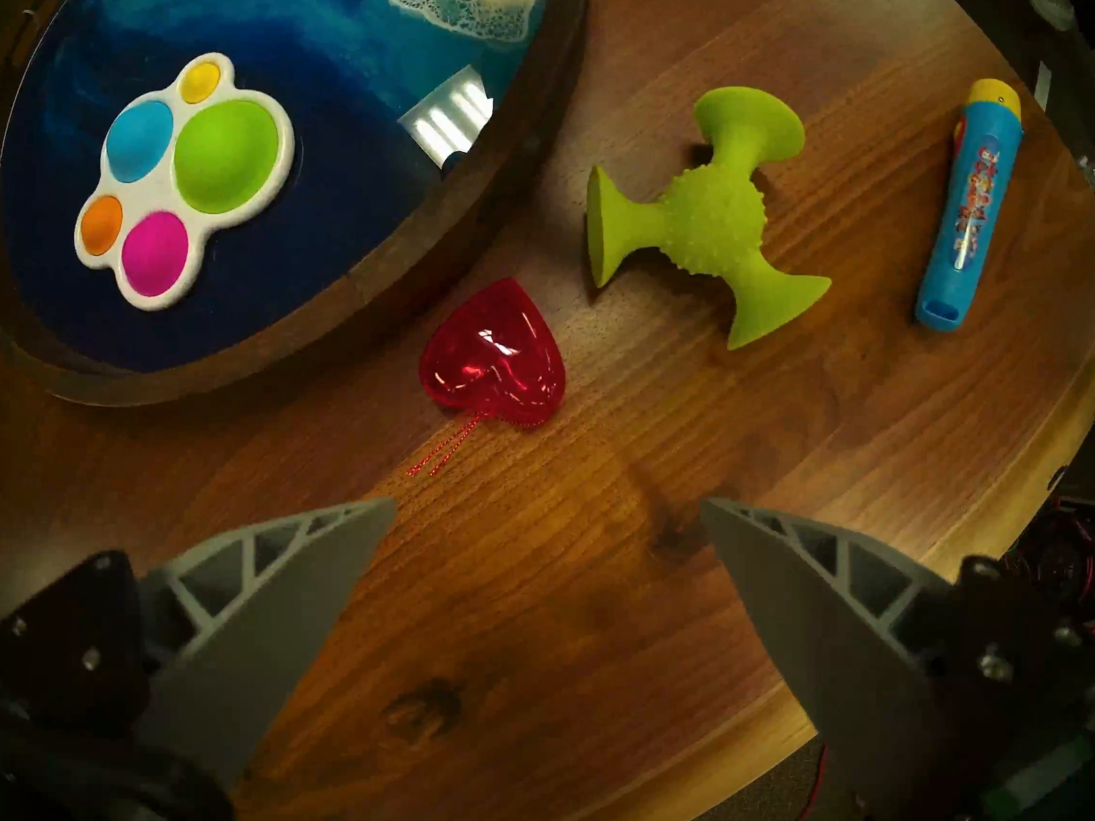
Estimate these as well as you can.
1. Work out how far the red heart located at 492,363 is from the round dark-wood-rimmed tray located at 437,241.
[1] 55 mm [2] 27 mm
1
2. Determine whether the red heart is wider than 30 mm.
[1] No [2] Yes
2
3. Checking: how far is the red heart from my camera right now?
[1] 106 mm [2] 373 mm [3] 199 mm
3
